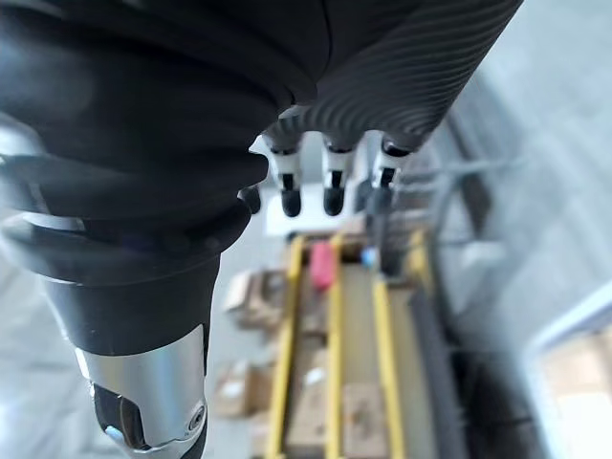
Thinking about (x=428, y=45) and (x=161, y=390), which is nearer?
(x=428, y=45)

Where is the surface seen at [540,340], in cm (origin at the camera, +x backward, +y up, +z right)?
(-109.1, -37.2, 91.7)

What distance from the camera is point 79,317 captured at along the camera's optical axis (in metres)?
0.077

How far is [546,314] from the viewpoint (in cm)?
106.3

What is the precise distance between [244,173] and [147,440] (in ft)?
0.503

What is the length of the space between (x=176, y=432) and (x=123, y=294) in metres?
0.123

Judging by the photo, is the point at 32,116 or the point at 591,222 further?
the point at 591,222

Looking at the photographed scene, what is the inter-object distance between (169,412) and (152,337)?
1.45 inches

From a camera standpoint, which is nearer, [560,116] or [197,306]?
[197,306]

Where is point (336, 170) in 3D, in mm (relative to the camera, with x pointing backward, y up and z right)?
(-162, 40, 21)

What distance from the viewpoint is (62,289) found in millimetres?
71

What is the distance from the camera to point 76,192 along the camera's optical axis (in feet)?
0.166

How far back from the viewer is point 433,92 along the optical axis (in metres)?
0.084

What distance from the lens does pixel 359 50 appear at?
0.063 m

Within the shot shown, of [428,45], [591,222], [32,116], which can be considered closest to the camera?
[32,116]

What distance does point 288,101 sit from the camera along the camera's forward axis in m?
0.068

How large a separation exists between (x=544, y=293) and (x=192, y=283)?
1.372 meters

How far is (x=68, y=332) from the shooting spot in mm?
117

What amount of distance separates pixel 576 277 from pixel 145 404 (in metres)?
1.250

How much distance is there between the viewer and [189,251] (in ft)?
0.236

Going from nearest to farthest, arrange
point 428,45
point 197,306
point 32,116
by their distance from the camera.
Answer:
point 32,116 < point 428,45 < point 197,306

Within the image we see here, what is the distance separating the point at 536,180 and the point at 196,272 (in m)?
1.374

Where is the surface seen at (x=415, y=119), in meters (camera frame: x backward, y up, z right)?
(-0.098, 0.042, 0.040)
